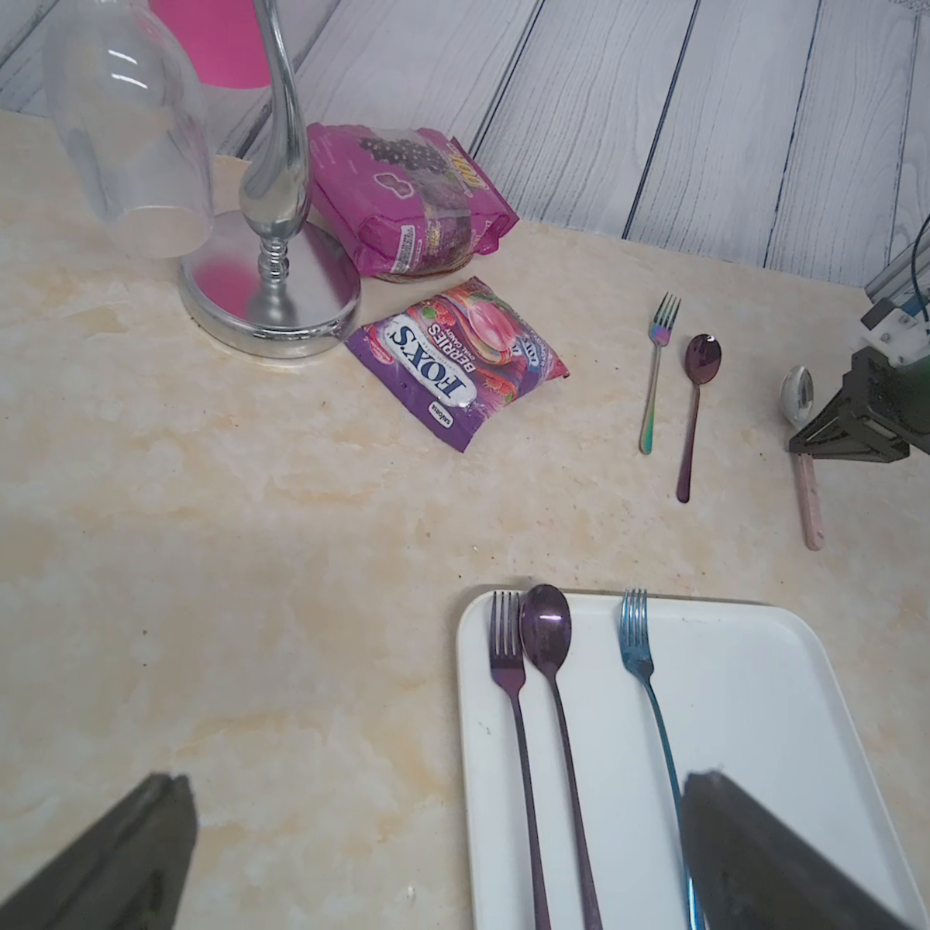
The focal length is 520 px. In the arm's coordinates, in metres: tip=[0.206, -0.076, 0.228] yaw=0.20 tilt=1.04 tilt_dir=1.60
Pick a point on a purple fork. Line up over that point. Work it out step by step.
Purple fork: at (508, 669)
Where the gripper would land: (301, 806)
Offset right in the image: about 0.120 m
Offset up in the image: about 0.070 m
Image right, in the arm's axes = (cos(yaw), sin(yaw)) = (cos(0.20), sin(0.20)) = (0.980, 0.199)
Image up, in the arm's axes = (-sin(yaw), cos(yaw)) = (-0.199, 0.980)
Move = offset right * image right + offset up * image up = 0.120 * (0.980, 0.199) + 0.070 * (-0.199, 0.980) = (0.104, 0.092) m
Target = tip + move = (0.206, -0.076) + (0.104, 0.092) = (0.310, 0.016) m
Length of the move = sqrt(0.104^2 + 0.092^2) = 0.139 m
Lined up to begin with (within 0.02 m)? 0.139 >= 0.02, so no
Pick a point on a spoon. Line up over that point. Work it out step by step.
Spoon: at (544, 605)
Where the gripper would land: (301, 806)
Offset right in the image: about 0.143 m
Offset up in the image: about 0.105 m
Image right, in the arm's axes = (cos(yaw), sin(yaw)) = (cos(0.20), sin(0.20)) = (0.980, 0.199)
Image up, in the arm's axes = (-sin(yaw), cos(yaw)) = (-0.199, 0.980)
Move = offset right * image right + offset up * image up = 0.143 * (0.980, 0.199) + 0.105 * (-0.199, 0.980) = (0.119, 0.131) m
Target = tip + move = (0.206, -0.076) + (0.119, 0.131) = (0.325, 0.055) m
Length of the move = sqrt(0.119^2 + 0.131^2) = 0.177 m
Lined up to begin with (within 0.02 m)? 0.177 >= 0.02, so no
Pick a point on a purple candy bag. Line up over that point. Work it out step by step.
Purple candy bag: at (410, 201)
Where the gripper would land: (301, 806)
Offset right in the image: about 0.039 m
Offset up in the image: about 0.393 m
Image right, in the arm's axes = (cos(yaw), sin(yaw)) = (cos(0.20), sin(0.20)) = (0.980, 0.199)
Image up, in the arm's axes = (-sin(yaw), cos(yaw)) = (-0.199, 0.980)
Move = offset right * image right + offset up * image up = 0.039 * (0.980, 0.199) + 0.393 * (-0.199, 0.980) = (-0.040, 0.393) m
Target = tip + move = (0.206, -0.076) + (-0.040, 0.393) = (0.166, 0.317) m
Length of the move = sqrt((-0.040)^2 + 0.393^2) = 0.395 m
Lined up to begin with (within 0.02 m)? 0.395 >= 0.02, so no
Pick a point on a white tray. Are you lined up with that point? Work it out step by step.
White tray: at (745, 683)
Where the gripper would land: (301, 806)
Offset right in the image: about 0.312 m
Offset up in the image: about 0.073 m
Image right, in the arm's axes = (cos(yaw), sin(yaw)) = (cos(0.20), sin(0.20)) = (0.980, 0.199)
Image up, in the arm's axes = (-sin(yaw), cos(yaw)) = (-0.199, 0.980)
Move = offset right * image right + offset up * image up = 0.312 * (0.980, 0.199) + 0.073 * (-0.199, 0.980) = (0.291, 0.134) m
Target = tip + move = (0.206, -0.076) + (0.291, 0.134) = (0.497, 0.058) m
Length of the move = sqrt(0.291^2 + 0.134^2) = 0.320 m
Lined up (within 0.02 m)? 0.320 >= 0.02, so no
